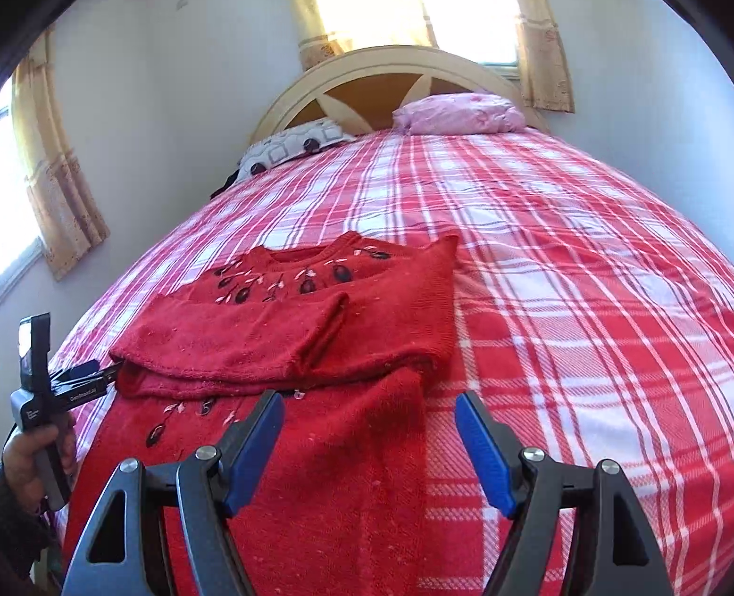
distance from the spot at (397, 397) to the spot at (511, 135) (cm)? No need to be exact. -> 122
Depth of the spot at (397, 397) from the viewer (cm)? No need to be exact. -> 15
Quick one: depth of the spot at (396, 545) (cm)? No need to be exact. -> 10
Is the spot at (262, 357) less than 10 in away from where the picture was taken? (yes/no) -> Yes
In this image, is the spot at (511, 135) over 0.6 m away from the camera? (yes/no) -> Yes
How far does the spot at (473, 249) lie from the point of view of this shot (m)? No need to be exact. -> 0.31
